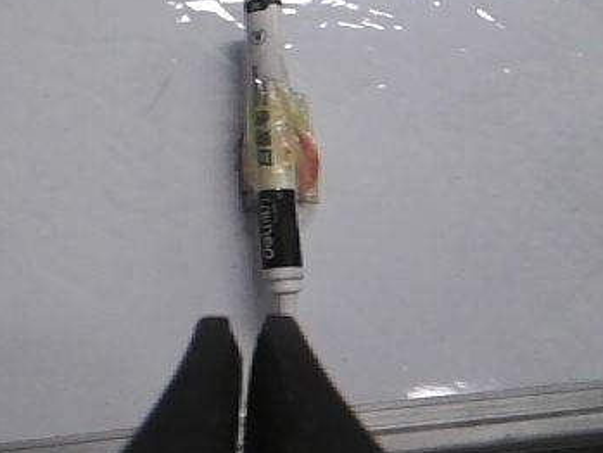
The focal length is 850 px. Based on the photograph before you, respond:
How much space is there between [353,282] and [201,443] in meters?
0.249

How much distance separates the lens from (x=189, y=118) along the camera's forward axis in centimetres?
33.1

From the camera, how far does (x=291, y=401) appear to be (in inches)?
3.60

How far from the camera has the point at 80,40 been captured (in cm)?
32.9

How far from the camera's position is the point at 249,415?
0.101 metres

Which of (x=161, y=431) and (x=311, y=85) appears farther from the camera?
(x=311, y=85)

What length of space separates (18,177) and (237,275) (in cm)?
9.1

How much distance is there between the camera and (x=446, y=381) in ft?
1.080

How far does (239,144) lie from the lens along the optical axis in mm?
331

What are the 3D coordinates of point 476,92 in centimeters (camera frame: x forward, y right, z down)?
(35.3, 7.2, -5.5)

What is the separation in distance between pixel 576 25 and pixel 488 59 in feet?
0.140

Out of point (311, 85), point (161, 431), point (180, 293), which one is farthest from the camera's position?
point (311, 85)

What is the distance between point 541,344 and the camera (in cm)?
33.8

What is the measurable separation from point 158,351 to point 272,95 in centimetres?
10.2

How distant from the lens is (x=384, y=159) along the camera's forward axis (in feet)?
1.119

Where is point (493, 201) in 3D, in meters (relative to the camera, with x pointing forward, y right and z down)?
(0.345, 0.076, -0.010)

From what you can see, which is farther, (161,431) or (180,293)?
(180,293)

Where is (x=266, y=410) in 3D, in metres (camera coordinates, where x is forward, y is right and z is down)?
(0.092, -0.004, 0.019)

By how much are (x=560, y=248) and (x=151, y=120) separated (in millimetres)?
168

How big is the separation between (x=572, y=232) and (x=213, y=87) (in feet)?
0.503

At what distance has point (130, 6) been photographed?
0.335m

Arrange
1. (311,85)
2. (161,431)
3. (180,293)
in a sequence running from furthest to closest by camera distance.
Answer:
(311,85), (180,293), (161,431)

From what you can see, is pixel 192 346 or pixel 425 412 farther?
pixel 425 412
